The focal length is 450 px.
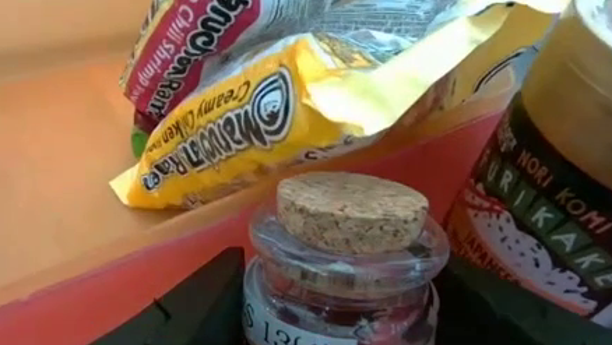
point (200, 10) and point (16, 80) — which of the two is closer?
point (200, 10)

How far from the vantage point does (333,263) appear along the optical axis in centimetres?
7.8

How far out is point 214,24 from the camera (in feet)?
0.48

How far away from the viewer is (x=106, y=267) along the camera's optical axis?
0.09 m

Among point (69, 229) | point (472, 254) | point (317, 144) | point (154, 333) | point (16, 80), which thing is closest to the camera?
point (154, 333)

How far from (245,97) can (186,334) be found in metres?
0.06

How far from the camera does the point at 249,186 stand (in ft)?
0.38

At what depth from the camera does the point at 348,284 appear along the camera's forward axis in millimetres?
77

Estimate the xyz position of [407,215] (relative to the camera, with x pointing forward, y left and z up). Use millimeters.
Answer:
(81, -18, -8)

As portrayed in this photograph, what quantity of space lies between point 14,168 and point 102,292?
13.2 cm

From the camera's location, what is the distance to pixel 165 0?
5.93 inches

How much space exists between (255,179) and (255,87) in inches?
0.97

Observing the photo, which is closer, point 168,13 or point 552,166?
point 552,166

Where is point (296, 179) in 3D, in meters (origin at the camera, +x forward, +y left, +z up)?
(0.094, 0.002, -0.002)

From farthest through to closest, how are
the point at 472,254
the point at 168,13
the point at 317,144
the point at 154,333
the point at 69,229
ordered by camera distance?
the point at 69,229
the point at 168,13
the point at 472,254
the point at 317,144
the point at 154,333

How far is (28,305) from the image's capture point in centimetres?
8.2

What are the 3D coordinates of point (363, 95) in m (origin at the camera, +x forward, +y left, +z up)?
(0.079, -0.010, 0.013)

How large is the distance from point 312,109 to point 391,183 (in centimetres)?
2.7

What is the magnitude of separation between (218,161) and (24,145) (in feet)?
0.43

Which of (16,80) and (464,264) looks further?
(16,80)

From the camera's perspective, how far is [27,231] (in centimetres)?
16.8

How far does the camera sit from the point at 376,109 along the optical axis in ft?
0.26

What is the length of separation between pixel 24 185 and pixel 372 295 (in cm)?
16.8
